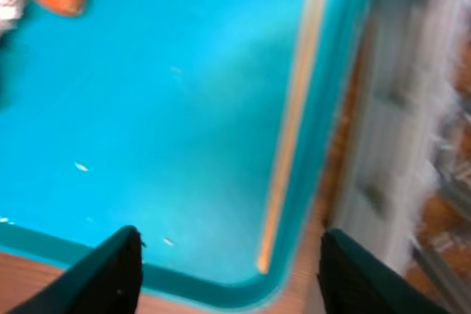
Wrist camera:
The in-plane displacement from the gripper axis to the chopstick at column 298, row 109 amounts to 1.9 in right and 1.1 in down.
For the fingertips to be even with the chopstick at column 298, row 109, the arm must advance 6.2 in.
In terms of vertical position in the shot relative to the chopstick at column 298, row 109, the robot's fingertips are further down.
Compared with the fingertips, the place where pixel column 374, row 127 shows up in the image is higher.
